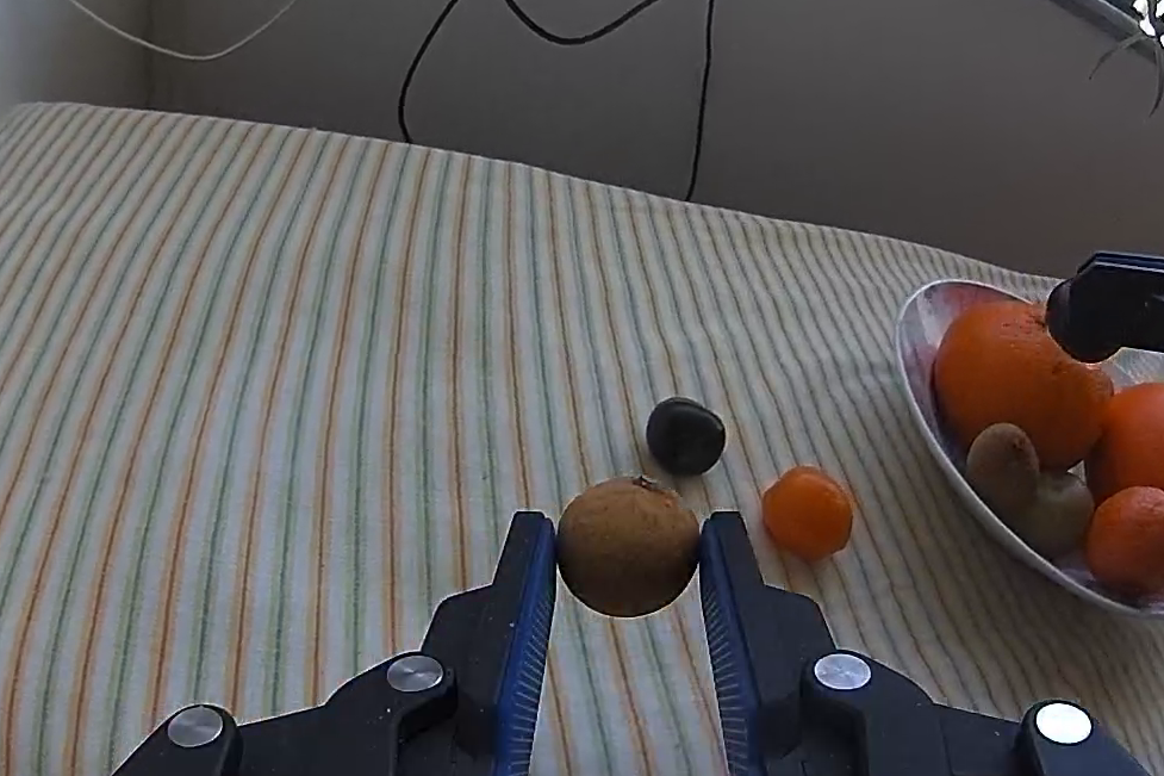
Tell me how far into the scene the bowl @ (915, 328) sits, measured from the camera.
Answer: 274 millimetres.
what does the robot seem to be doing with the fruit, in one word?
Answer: sorting
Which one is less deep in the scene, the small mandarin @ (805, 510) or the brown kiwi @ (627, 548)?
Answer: The brown kiwi.
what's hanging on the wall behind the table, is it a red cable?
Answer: no, the cables are black and white
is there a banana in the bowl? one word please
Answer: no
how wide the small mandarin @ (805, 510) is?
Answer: 28 millimetres.
